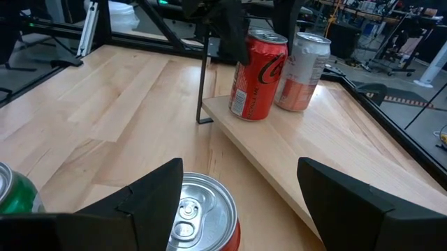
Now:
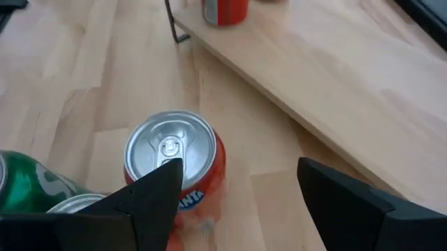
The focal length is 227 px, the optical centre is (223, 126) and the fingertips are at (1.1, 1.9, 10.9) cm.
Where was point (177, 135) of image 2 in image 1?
[197, 199]
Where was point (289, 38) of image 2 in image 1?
[301, 143]
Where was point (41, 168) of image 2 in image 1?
[38, 200]
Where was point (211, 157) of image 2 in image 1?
[228, 232]
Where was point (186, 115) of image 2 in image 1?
[208, 182]
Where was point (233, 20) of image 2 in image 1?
[255, 117]
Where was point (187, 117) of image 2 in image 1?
[209, 184]
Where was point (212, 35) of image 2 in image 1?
[234, 124]
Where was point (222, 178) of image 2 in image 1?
out of view
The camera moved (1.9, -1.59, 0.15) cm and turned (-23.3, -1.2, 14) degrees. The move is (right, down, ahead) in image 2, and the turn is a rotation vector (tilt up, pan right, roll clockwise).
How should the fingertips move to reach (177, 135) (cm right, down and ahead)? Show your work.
Match in image 1: (197, 199)
Lens distortion: small
With the camera's turn undone = (197, 199) rotated by (23.3, 1.2, -14) degrees = (209, 108)
Disparity in x = 209 - 177 = 32 px
Pixels from centre = 209 - 223 = -14 px
Depth = (focal length * move right - pixels from centre * move ahead) / disparity = (227 * 1.9 - (-14) * 0.15) / 32 = (431.3 - (-2.1)) / 32 = 433.4 / 32 = 13.5 cm
Right of the camera = (x - centre x) * depth / focal length = (177 - 223) * 13.5 / 227 = -2.7 cm
Down from the camera = (y - centre y) * depth / focal length = (135 - 126) * 13.5 / 227 = 0.5 cm
From the fingertips = (right, down, depth) - fingertips = (-2.7, 0.5, 13.5) - (1.1, 1.9, 10.9) = (-3.8, -1.4, 2.6) cm
Would the fingertips close on that exact spot? no
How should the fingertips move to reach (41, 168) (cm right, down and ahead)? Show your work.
Match in image 1: (38, 200)
Lens distortion: small
With the camera's turn undone = (38, 200) rotated by (23.3, 1.2, -14) degrees = (70, 143)
Disparity in x = 70 - 41 = 29 px
Pixels from centre = 70 - 223 = -153 px
Depth = (focal length * move right - pixels from centre * move ahead) / disparity = (227 * 1.9 - (-153) * 0.15) / 29 = (431.3 - (-22.95)) / 29 = 454.25 / 29 = 15.7 cm
Right of the camera = (x - centre x) * depth / focal length = (41 - 223) * 15.7 / 227 = -12.6 cm
Down from the camera = (y - centre y) * depth / focal length = (168 - 126) * 15.7 / 227 = 2.9 cm
From the fingertips = (right, down, depth) - fingertips = (-12.6, 2.9, 15.7) - (1.1, 1.9, 10.9) = (-13.7, 1.0, 4.8) cm
Would the fingertips close on that exact spot? no
